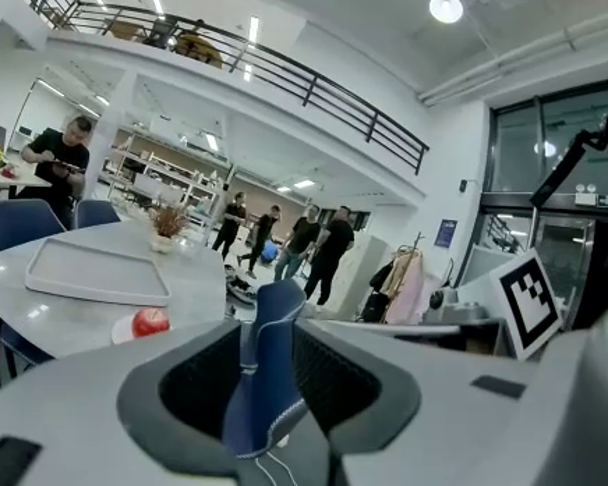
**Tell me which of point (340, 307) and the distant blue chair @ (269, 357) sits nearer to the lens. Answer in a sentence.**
I'd say the distant blue chair @ (269, 357).

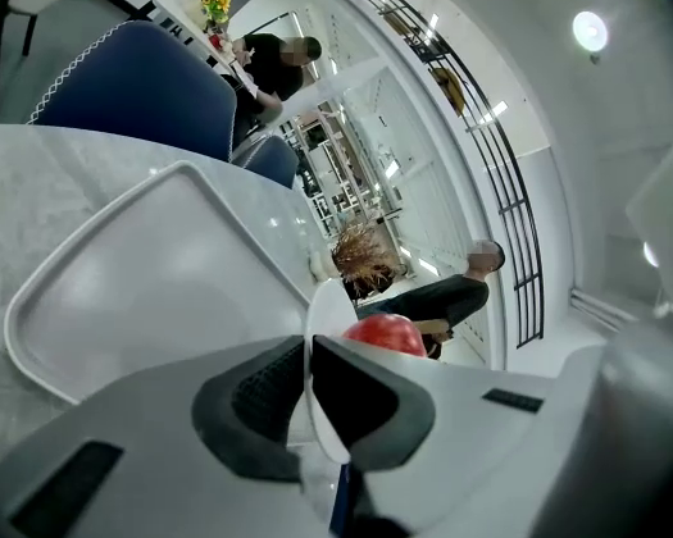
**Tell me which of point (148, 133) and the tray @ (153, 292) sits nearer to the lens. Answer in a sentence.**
I'd say the tray @ (153, 292).

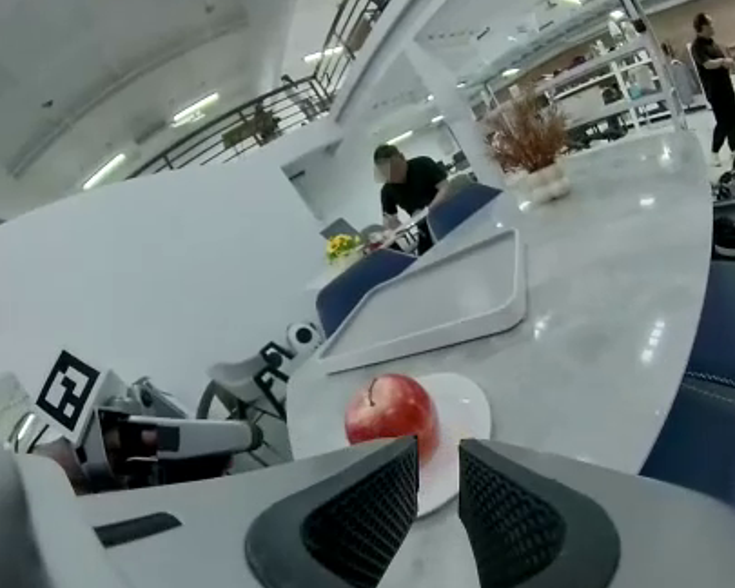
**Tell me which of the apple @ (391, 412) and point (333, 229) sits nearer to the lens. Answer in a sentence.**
I'd say the apple @ (391, 412).

